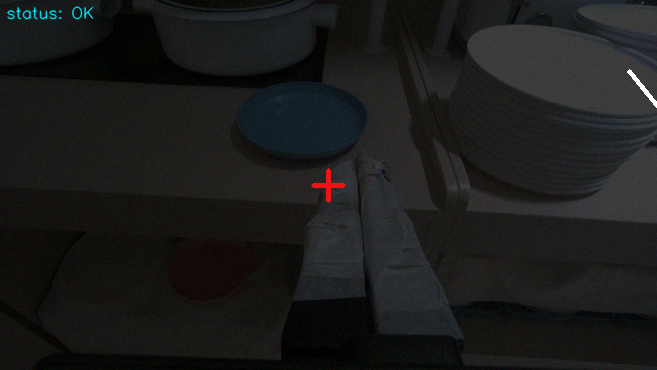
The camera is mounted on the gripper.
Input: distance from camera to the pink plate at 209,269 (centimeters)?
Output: Around 79.1 centimeters.
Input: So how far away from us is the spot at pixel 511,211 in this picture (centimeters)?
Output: Around 40.4 centimeters.
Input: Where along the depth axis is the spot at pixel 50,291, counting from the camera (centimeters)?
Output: Around 74.5 centimeters.
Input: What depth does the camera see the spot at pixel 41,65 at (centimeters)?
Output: Around 62.1 centimeters.
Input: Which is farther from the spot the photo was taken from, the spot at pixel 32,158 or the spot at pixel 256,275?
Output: The spot at pixel 256,275.
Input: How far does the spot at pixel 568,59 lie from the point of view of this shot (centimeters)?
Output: Around 41.7 centimeters.
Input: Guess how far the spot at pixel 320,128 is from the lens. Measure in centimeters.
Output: Around 50.3 centimeters.
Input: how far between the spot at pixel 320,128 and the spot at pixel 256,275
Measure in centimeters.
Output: Around 44.0 centimeters.
